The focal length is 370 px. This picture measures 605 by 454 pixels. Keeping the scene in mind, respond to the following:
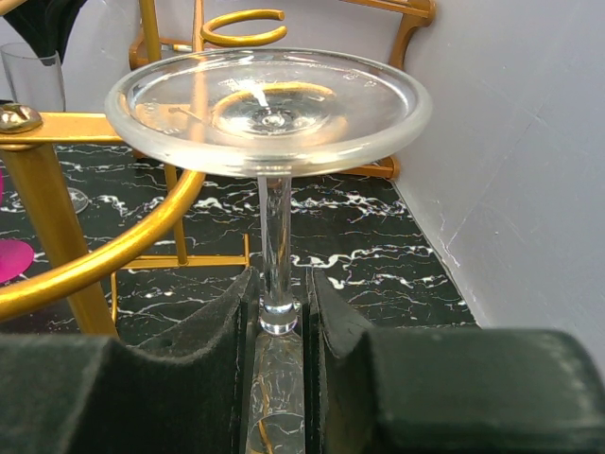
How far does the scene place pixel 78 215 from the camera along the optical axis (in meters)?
0.528

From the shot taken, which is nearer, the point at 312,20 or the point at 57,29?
the point at 57,29

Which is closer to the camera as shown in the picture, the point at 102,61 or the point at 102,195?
the point at 102,195

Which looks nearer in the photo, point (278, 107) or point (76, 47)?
point (278, 107)

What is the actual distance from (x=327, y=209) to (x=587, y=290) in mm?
369

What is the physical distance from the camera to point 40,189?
8.7cm

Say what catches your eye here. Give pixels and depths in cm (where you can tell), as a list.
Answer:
- rack (57, 128): 8.0 cm
- inverted wine glass (269, 105)

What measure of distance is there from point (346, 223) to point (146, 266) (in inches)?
12.15

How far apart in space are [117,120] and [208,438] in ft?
0.195

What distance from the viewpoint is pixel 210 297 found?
0.456 meters

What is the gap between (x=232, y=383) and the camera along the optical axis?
77 millimetres

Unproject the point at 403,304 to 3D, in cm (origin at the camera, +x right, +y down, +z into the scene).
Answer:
(13.4, 9.8, 49.8)

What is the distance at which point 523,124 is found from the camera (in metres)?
0.463

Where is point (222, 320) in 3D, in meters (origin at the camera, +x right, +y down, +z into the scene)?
(-0.019, 0.021, 0.087)

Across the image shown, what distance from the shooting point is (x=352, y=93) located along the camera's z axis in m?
0.089

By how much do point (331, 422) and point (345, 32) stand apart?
796mm

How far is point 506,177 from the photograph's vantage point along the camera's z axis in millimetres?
488

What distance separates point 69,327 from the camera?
0.397m
